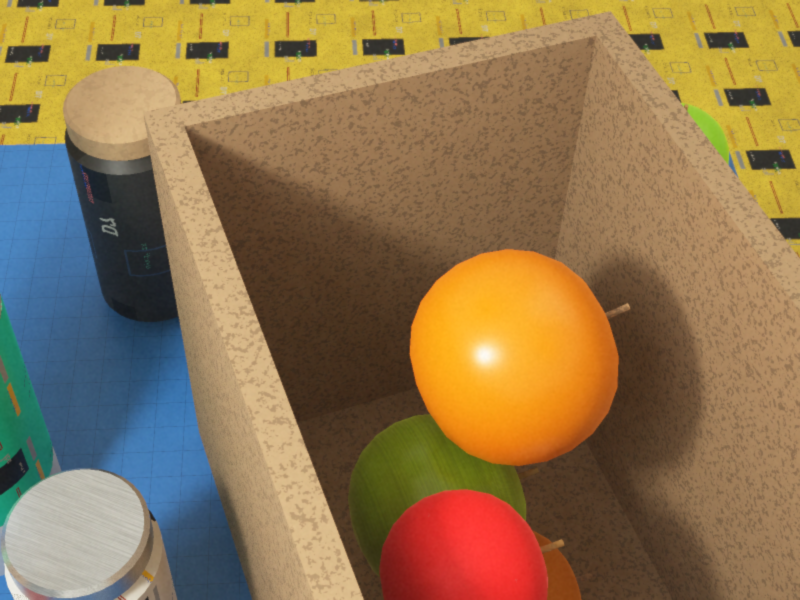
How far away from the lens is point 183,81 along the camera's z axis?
2.122 meters

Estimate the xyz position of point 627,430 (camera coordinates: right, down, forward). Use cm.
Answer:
(10.8, 6.2, 58.4)

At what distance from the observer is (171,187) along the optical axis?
1.463 feet

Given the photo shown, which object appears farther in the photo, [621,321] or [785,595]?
[621,321]

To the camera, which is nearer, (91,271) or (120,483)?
(120,483)

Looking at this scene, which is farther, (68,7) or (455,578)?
(68,7)

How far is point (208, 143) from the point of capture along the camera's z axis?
0.478 meters

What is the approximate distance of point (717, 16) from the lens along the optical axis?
7.482 feet

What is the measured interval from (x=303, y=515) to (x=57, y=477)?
0.512 feet

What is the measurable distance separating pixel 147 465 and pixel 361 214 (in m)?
0.187

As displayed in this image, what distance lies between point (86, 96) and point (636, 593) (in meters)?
0.356

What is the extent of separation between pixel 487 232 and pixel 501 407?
0.555ft

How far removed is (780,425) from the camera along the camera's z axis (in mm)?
448

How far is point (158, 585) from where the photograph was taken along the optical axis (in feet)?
1.578

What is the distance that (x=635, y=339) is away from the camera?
1.801 ft

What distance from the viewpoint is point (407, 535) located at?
0.418m

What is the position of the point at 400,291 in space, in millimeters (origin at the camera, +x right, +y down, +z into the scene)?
(0, -4, 591)
